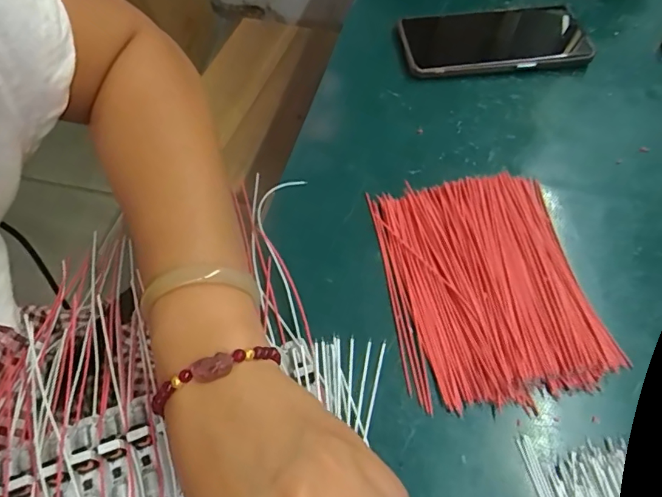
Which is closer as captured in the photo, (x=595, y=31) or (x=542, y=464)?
(x=542, y=464)

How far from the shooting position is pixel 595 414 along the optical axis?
0.883ft

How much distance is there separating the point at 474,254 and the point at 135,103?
23.0cm

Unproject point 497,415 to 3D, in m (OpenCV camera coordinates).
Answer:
(0.094, 0.095, 0.269)

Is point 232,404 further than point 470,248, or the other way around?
point 470,248

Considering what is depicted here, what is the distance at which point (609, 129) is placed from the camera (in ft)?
1.271

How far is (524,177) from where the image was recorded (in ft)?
1.174

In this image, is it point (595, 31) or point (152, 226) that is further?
point (595, 31)

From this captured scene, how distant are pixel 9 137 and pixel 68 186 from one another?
1132 mm

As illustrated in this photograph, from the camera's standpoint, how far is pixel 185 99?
293mm

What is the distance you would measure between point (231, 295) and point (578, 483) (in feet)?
0.671

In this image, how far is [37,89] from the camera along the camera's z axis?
0.245m

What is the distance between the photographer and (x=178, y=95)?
291 mm

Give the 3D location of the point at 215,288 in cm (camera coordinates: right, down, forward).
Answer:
(-5.7, 2.0, 23.7)

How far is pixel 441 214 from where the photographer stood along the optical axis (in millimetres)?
326

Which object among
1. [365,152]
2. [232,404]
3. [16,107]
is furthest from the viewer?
[365,152]

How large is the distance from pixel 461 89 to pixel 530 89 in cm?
5.9

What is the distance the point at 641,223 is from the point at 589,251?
0.050 metres

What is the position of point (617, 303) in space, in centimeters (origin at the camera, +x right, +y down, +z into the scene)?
(18.4, 3.5, 30.5)

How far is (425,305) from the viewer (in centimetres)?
30.1

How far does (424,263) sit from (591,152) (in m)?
0.176

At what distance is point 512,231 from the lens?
1.045 feet

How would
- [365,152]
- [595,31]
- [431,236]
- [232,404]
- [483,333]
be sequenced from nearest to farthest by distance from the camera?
1. [232,404]
2. [483,333]
3. [431,236]
4. [365,152]
5. [595,31]
